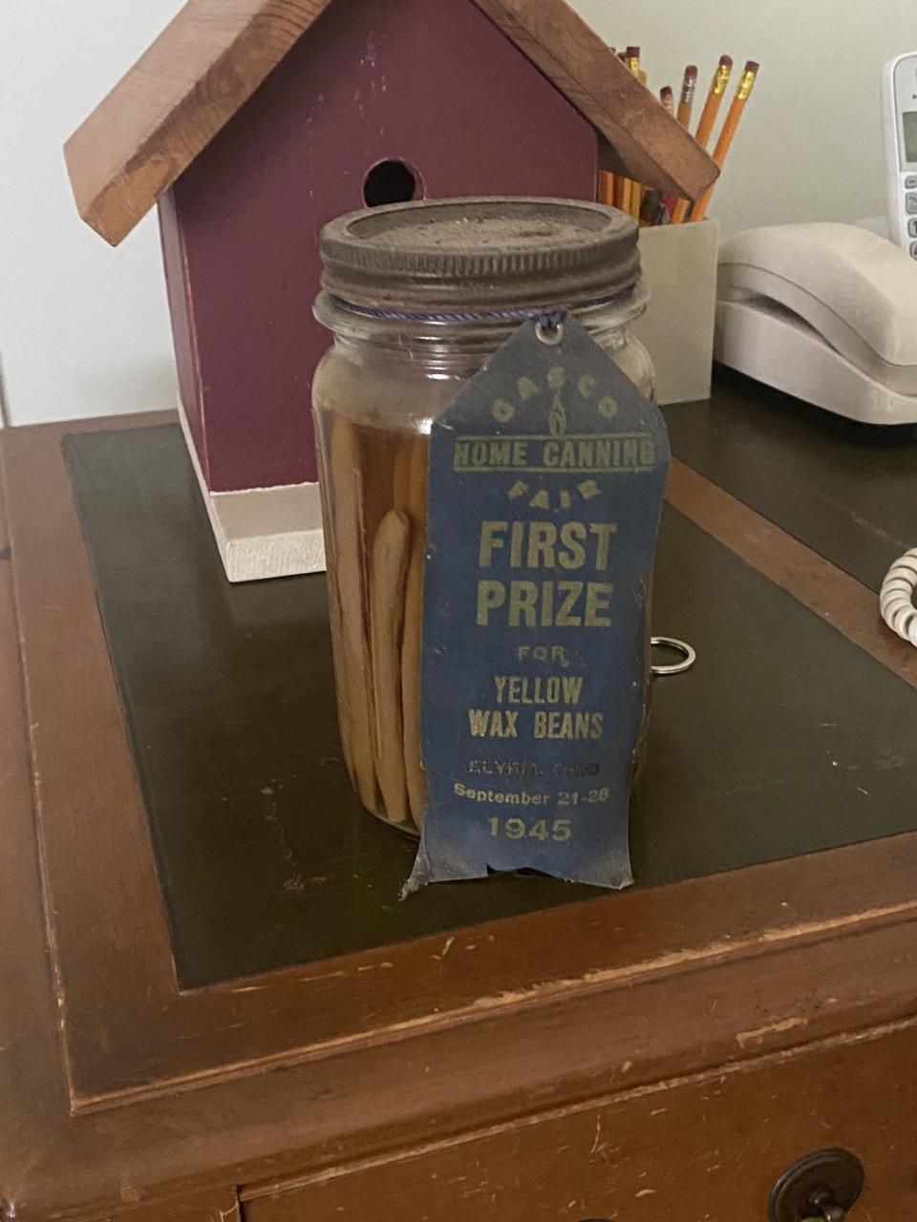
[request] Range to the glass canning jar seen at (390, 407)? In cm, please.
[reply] 48.3 centimeters
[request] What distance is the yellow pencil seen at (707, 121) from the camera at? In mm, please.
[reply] 890 millimeters
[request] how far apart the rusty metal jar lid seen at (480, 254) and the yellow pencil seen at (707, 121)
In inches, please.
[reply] 19.0 inches
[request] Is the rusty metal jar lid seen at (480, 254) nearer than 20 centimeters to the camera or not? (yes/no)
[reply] no
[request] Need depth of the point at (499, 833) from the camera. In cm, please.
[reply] 48.9 centimeters
